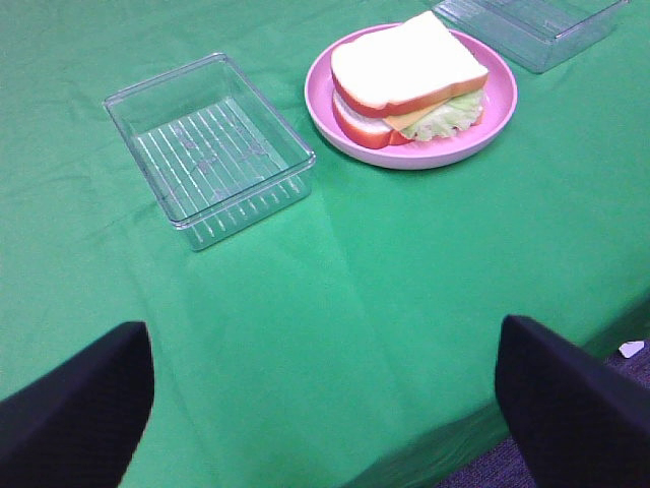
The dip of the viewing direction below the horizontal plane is 55 deg.
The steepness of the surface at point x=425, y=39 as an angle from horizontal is 2 deg.
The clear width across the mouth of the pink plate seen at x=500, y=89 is 200 millimetres.
